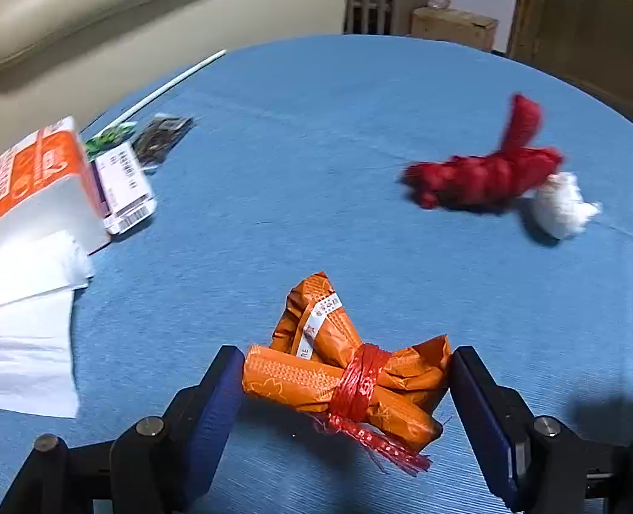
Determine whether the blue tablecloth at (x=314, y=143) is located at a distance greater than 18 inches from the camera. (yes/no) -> no
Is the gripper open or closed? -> The gripper's jaws are apart, with an orange bundle between them.
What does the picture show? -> A two-jawed black gripper is around an orange wrapper bundle tied with red string on a blue-covered table, with a red bundle, a white crumpled item, white paper and small packages also on the table.
